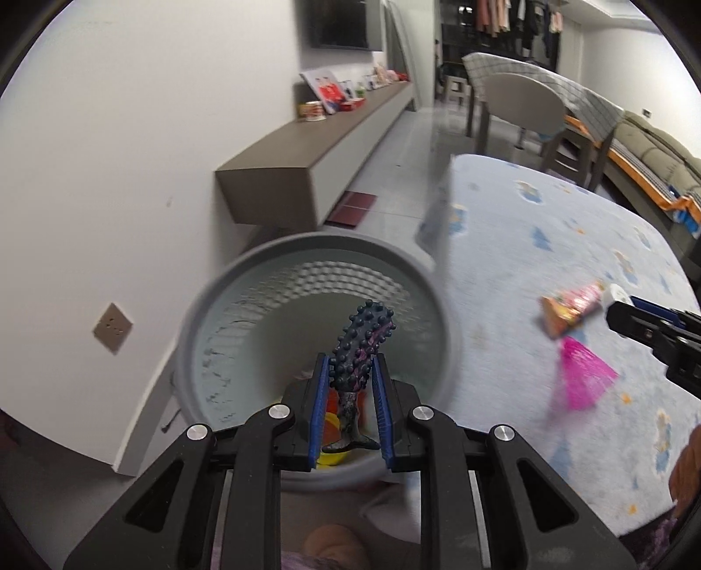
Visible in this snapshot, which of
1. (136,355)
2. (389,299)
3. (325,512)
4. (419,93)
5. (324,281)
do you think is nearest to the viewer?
(389,299)

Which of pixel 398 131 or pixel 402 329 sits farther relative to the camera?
pixel 398 131

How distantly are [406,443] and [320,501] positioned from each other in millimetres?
549

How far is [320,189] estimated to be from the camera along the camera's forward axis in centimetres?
70.5

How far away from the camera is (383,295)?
12.78 inches

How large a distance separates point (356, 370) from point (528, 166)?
2251 mm

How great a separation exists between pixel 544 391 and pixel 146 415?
33.71 inches

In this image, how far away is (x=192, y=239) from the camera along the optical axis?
658 millimetres

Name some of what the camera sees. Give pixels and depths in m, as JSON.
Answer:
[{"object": "grey basket", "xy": [227, 285], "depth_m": 0.282}]

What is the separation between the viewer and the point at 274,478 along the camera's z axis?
5.3 cm

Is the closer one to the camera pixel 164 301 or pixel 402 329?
pixel 402 329

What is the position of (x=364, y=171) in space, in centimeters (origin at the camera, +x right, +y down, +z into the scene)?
(7.5, -68.1, 139.1)

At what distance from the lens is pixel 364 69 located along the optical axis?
157.0 cm

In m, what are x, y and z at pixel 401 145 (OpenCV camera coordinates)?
(0.354, -1.050, 1.686)

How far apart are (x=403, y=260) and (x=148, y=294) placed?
630 millimetres

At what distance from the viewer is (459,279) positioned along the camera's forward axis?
0.903 feet

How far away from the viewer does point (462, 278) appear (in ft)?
0.903

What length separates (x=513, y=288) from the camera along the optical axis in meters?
0.264
